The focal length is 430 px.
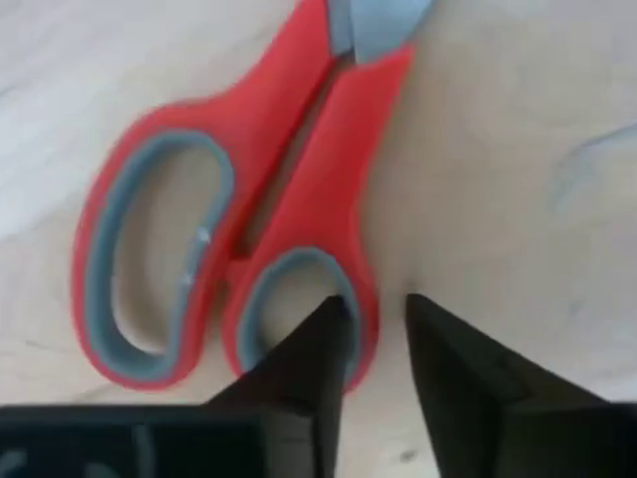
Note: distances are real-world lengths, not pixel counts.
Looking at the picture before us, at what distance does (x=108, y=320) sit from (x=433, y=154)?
3.32 inches

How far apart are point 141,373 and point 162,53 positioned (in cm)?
7.3

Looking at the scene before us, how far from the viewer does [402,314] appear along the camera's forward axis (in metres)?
0.107

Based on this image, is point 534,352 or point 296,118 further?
point 534,352

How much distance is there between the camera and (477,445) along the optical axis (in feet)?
0.217

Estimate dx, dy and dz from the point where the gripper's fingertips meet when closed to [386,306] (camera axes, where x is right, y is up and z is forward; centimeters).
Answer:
(0.2, 0.3, -0.2)

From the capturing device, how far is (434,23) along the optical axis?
0.081m

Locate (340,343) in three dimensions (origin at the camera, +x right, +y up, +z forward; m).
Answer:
(0.004, -0.020, 0.083)

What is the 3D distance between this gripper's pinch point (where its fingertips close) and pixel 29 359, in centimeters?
9.8

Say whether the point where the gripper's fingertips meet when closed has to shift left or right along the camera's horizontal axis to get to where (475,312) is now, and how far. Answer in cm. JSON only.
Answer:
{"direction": "right", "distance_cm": 2.4}

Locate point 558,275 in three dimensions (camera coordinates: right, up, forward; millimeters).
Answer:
(57, -9, 99)

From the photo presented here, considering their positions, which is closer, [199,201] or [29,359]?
[199,201]

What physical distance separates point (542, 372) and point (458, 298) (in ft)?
0.129

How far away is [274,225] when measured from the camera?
9.2 centimetres

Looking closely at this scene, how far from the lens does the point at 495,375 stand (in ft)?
0.212

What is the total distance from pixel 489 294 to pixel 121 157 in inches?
3.53

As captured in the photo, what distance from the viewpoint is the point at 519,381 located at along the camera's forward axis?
6.2 centimetres

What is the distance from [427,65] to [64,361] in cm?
12.1

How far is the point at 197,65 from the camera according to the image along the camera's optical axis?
0.088m

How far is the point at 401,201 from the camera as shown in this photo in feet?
0.313

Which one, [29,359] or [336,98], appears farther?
[29,359]

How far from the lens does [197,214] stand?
3.81 inches

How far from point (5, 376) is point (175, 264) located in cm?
7.0

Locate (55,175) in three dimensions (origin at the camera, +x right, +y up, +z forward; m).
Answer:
(-0.060, 0.014, 0.101)
